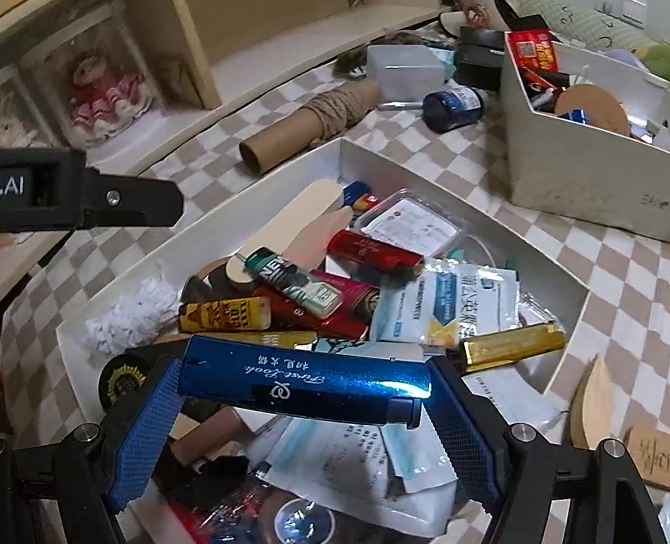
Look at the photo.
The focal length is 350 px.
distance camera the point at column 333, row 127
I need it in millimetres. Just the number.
388

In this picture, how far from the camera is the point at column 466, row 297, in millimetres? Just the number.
224

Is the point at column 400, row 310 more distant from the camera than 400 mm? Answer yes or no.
no

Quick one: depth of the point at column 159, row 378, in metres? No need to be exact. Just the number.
0.09

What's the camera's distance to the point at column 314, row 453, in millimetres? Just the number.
165

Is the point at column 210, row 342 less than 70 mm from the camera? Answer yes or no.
no

